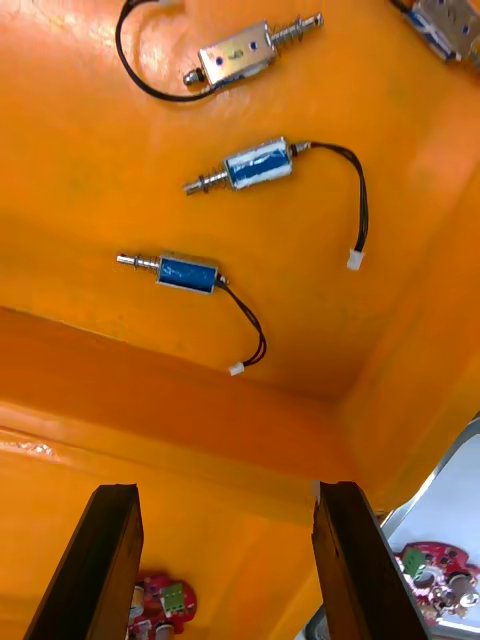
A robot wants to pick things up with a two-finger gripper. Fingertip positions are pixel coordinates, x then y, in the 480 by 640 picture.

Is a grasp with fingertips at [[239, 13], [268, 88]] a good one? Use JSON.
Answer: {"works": true}

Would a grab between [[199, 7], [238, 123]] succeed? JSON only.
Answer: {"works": true}

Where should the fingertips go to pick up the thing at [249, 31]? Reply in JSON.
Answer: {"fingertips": [[210, 17], [242, 110]]}

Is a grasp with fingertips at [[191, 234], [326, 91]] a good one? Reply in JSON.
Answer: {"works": true}

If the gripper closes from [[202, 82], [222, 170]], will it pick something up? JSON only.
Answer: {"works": false, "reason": "finger_hits_object"}

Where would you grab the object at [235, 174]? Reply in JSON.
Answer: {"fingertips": [[234, 125], [257, 205]]}

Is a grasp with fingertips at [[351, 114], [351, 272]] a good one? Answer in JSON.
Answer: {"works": true}

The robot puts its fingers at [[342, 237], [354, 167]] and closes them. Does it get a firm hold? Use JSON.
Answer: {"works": false, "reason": "too_narrow"}

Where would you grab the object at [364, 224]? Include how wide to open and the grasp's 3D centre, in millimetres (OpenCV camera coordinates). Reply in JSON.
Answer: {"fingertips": [[319, 203], [381, 187]], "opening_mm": 30, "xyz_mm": [57, -55, 188]}

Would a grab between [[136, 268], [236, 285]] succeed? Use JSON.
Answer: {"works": true}

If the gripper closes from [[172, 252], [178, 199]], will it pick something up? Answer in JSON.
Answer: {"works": false, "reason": "finger_hits_object"}

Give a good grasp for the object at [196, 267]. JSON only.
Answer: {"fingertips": [[182, 302], [194, 236]]}

